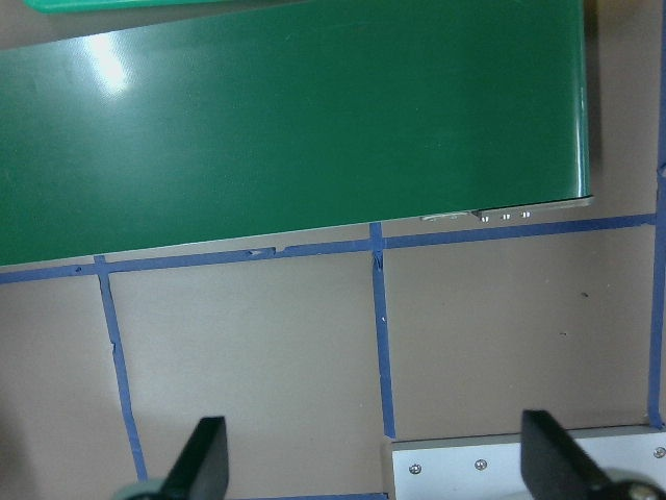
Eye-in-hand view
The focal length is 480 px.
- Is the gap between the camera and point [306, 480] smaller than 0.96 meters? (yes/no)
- yes
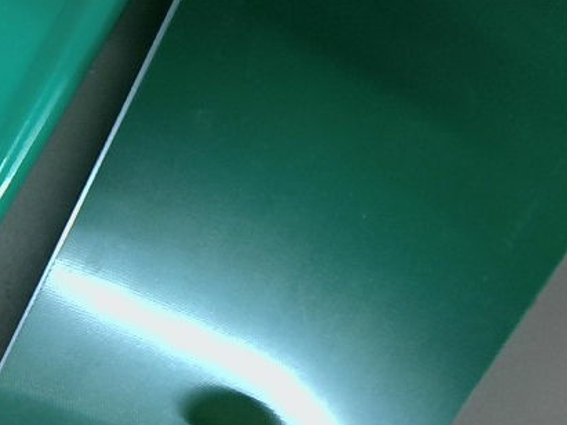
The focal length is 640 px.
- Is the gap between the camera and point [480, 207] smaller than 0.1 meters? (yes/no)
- no
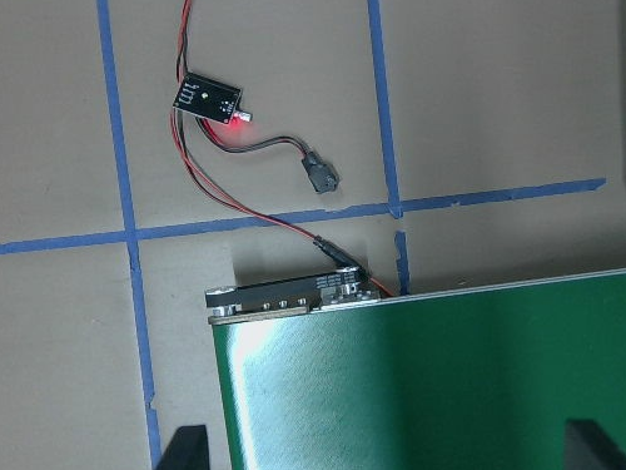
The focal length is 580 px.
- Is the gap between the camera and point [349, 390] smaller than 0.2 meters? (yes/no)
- no
